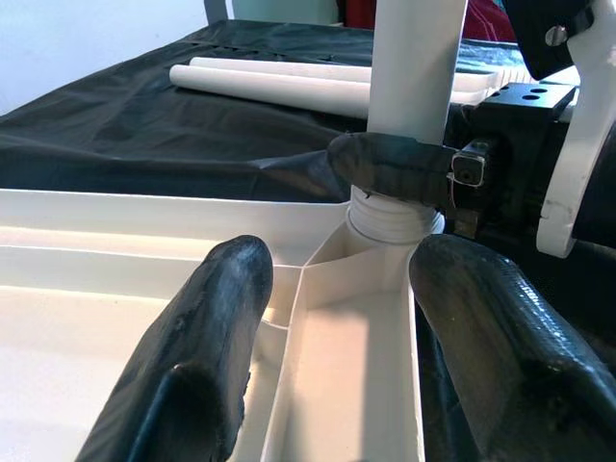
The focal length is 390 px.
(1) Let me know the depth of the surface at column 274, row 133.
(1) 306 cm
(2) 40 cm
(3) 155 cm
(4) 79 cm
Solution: (2) 40 cm
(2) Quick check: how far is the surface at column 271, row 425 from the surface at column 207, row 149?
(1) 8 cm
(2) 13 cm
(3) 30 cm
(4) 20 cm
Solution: (3) 30 cm
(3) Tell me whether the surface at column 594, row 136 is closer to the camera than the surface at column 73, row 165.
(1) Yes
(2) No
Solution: (1) Yes
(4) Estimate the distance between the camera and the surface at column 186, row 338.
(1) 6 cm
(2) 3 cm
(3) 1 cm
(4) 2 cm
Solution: (1) 6 cm
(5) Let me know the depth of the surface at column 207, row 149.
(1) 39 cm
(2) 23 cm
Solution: (1) 39 cm
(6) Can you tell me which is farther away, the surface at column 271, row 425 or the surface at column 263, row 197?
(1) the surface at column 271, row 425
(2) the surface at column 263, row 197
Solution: (2) the surface at column 263, row 197
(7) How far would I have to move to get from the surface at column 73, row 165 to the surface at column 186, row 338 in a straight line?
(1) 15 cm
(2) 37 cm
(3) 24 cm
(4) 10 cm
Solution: (2) 37 cm
